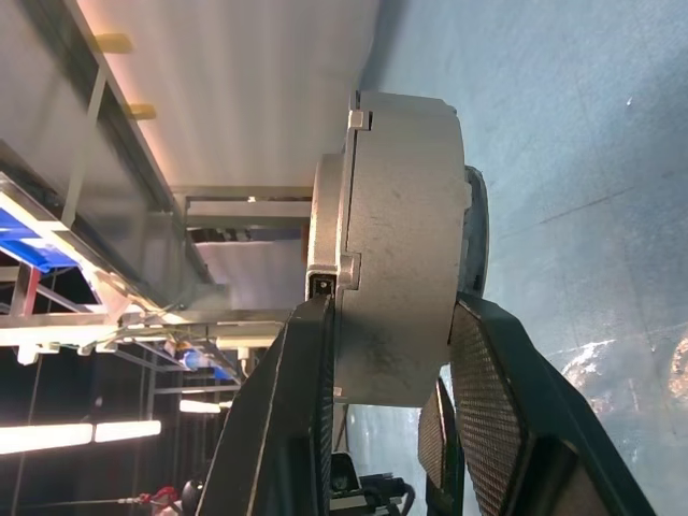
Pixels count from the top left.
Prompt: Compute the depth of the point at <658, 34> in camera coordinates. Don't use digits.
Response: Seventeen centimetres

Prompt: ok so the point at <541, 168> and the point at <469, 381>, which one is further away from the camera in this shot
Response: The point at <541, 168>

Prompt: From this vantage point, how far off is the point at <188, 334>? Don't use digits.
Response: Ninety-nine centimetres

